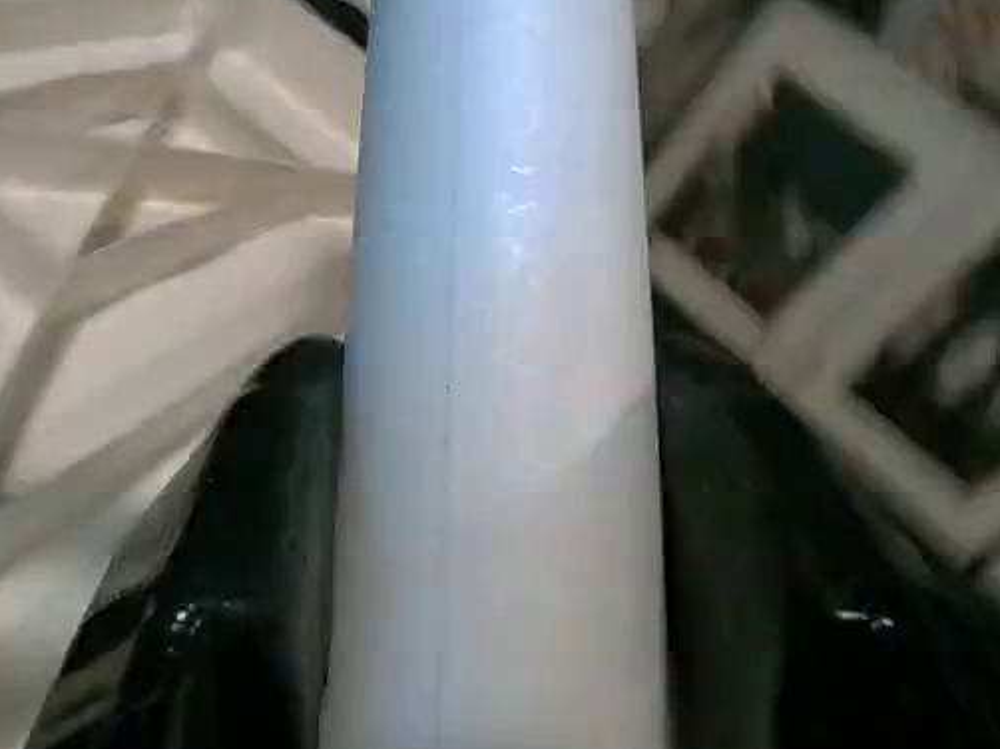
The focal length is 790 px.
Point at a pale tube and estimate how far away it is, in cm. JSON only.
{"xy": [497, 654], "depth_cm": 7.8}
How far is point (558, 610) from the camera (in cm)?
8.0
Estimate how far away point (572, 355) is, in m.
0.088
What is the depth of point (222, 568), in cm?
6.5
